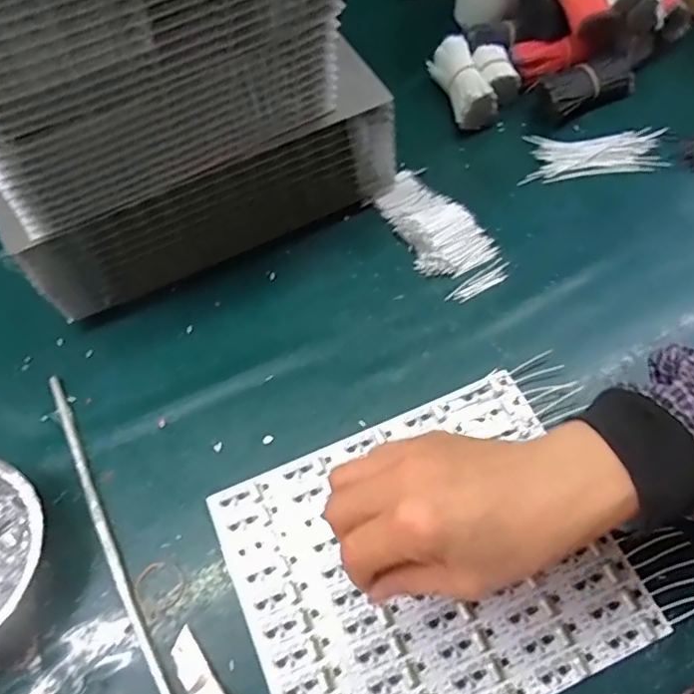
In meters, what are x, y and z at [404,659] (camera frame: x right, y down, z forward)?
(0.034, 0.187, 0.341)

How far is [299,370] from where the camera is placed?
450 mm

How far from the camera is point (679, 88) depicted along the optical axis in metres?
0.563

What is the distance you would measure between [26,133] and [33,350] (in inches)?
7.35

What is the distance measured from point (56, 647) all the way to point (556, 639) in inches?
12.04

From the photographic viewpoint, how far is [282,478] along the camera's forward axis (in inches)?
15.92

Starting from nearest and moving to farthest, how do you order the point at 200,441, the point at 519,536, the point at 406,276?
the point at 519,536, the point at 200,441, the point at 406,276

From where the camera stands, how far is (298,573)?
0.371 m

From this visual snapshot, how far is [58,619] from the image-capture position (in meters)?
0.368

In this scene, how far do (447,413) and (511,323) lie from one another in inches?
3.72

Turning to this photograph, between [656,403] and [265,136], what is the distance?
0.320 metres

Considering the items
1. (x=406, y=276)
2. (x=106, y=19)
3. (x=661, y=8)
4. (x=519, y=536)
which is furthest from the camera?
(x=661, y=8)

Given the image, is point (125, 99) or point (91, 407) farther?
point (91, 407)

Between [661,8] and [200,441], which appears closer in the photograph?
[200,441]

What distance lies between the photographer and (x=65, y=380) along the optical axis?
458 mm

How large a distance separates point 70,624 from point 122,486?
9.1 cm

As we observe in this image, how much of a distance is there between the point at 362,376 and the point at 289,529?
12.5 centimetres

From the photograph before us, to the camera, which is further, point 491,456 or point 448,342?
point 448,342

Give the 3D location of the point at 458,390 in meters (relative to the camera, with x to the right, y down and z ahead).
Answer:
(0.081, 0.032, 0.430)

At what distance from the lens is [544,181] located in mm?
535

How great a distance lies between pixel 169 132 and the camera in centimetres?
40.2

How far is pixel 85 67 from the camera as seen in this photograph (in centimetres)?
33.9

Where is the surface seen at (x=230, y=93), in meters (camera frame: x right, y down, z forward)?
(-0.075, -0.164, 0.403)
